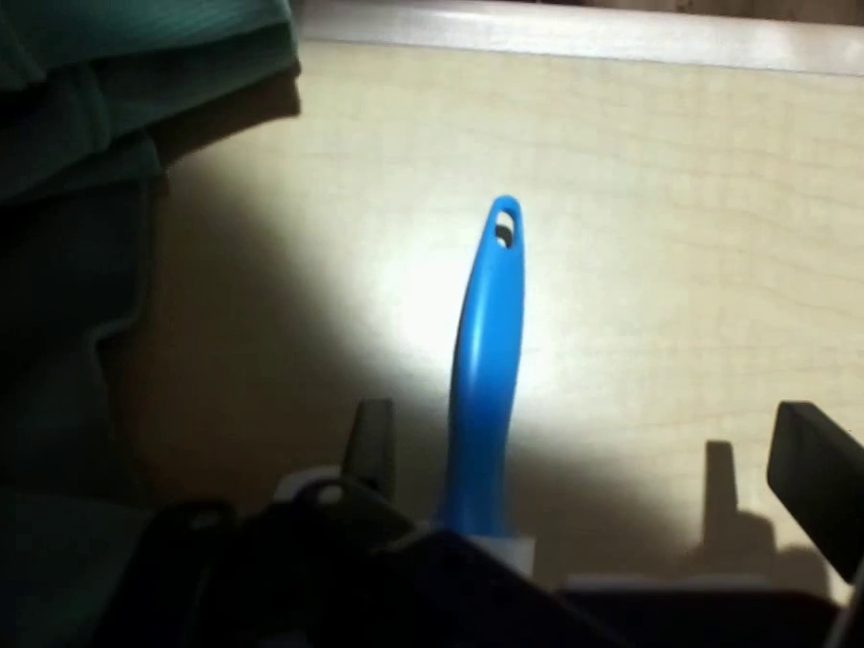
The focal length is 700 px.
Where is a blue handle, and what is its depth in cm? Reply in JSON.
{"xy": [484, 359], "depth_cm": 18.2}
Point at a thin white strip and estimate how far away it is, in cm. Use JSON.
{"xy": [798, 49], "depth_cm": 21.6}
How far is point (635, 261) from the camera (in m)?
0.201
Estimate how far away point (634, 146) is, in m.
0.207
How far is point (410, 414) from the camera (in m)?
0.188
